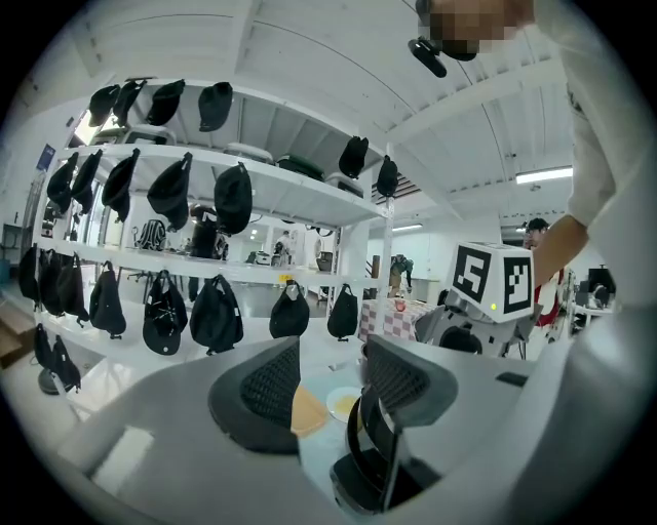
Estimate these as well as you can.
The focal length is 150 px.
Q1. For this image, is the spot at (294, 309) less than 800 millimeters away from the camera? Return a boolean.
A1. true

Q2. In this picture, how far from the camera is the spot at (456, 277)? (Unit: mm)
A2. 158 millimeters

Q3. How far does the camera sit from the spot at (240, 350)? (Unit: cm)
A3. 6.7 centimeters

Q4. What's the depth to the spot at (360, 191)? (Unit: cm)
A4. 102.9 centimeters

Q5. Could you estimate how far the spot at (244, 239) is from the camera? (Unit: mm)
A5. 4790 millimeters

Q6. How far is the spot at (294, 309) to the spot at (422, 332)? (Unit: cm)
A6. 125.1 centimeters

